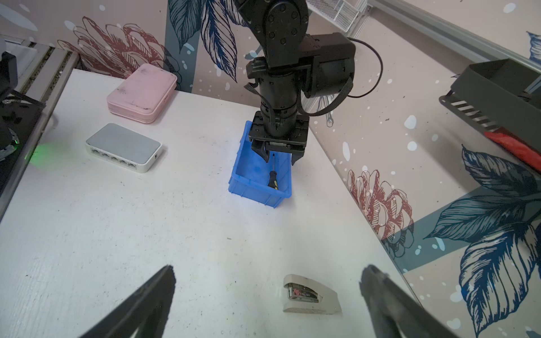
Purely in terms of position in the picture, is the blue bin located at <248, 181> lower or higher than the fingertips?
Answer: higher
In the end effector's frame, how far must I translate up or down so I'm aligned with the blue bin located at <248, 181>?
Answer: down 10.1 centimetres
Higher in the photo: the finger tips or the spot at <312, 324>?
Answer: the finger tips
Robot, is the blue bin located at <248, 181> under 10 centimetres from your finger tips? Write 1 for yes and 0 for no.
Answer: 0
